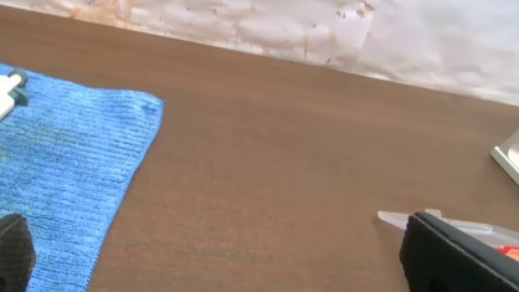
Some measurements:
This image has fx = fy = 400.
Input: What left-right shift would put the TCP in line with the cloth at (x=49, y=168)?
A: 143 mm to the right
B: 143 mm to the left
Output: B
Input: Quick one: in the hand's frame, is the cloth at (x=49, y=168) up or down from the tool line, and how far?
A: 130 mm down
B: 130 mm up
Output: A
